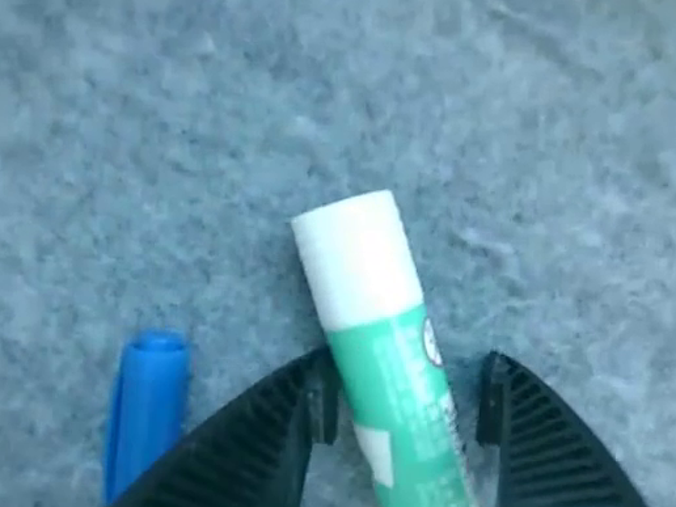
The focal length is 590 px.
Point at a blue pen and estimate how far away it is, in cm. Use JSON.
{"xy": [147, 401], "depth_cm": 11.9}
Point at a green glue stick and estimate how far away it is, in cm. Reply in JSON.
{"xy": [383, 332], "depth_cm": 11.3}
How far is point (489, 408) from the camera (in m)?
0.11
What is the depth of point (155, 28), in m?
0.13
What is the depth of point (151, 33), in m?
0.13
